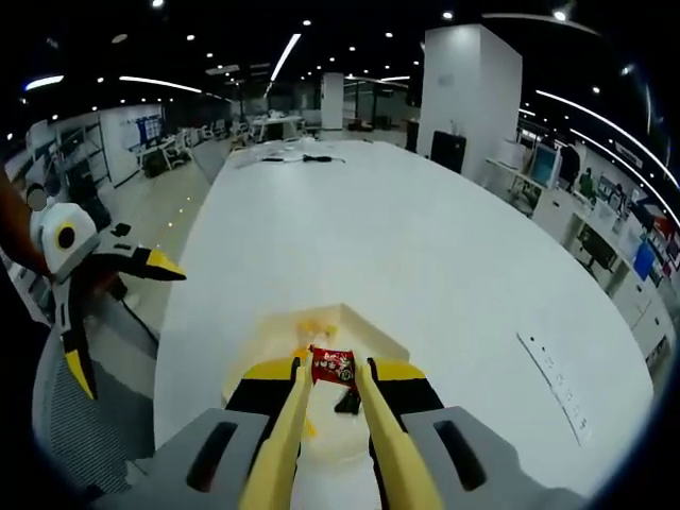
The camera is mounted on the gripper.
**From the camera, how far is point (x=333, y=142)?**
Roughly 56.7 in.

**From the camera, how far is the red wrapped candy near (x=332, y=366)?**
Roughly 4.6 in.

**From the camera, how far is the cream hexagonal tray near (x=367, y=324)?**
Roughly 11.0 in.

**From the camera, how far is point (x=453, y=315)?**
Roughly 12.8 in.

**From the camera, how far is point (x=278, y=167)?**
Roughly 36.4 in.

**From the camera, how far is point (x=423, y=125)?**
Roughly 98.6 in.

